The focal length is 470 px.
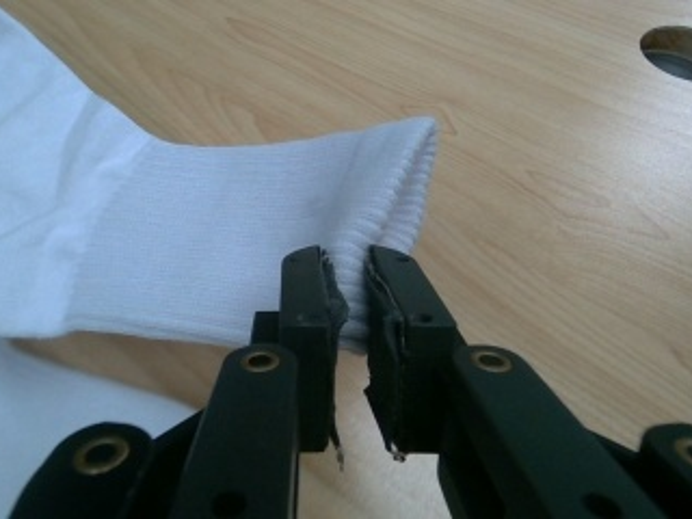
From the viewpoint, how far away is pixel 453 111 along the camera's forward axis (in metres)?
0.238

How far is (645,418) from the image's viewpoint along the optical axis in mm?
166

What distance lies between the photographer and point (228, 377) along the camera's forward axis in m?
0.067

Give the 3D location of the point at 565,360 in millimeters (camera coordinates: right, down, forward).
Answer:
(78, 36, 175)

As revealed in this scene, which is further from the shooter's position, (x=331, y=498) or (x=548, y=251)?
(x=548, y=251)

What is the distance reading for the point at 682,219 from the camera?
0.690 feet

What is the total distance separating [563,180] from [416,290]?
0.522 ft

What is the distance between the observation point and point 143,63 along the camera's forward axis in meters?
0.252

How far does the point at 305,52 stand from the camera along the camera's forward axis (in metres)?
0.260

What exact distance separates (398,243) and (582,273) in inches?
3.73

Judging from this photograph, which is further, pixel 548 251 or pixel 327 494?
pixel 548 251

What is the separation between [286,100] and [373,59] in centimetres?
5.6

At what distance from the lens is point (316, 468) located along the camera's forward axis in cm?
15.1

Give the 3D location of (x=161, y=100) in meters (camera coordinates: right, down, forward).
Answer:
(-0.097, -0.083, 0.236)

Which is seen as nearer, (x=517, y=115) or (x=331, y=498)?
(x=331, y=498)

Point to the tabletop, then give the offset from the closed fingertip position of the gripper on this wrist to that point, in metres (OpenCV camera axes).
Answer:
[690,55], offset (0.194, -0.124, 0.170)

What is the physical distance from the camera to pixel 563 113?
24.1 cm

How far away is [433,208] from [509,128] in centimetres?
6.4
